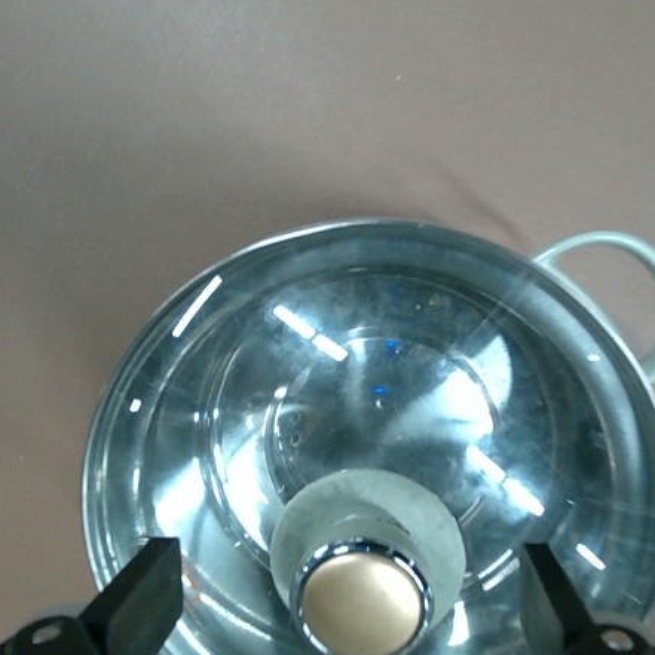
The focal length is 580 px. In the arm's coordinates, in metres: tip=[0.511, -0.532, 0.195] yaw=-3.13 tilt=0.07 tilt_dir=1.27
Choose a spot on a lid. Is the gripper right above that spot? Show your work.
Lid: at (369, 407)
Going straight down, the gripper lands at: (353, 562)
Error right in the picture ≈ -0.005 m (measured parallel to the ground, though from here the point appears right of the landing spot)
Error up in the picture ≈ 0.004 m
Picture right, in the arm's axes = (cos(yaw), sin(yaw)) = (cos(-3.13), sin(-3.13)) = (-1.000, -0.012)
Picture up, in the arm's axes = (-sin(yaw), cos(yaw)) = (0.012, -1.000)
Move = error right × picture right + error up × picture up = -0.005 × (-1.000, -0.012) + 0.004 × (0.012, -1.000) = (0.005, -0.004) m
New position = tip + move = (0.511, -0.532) + (0.005, -0.004) = (0.516, -0.536) m
Distance to move = √(0.005² + (-0.004)²) = 0.006 m
Lined up (within 0.02 m)? 0.006 < 0.02, so yes
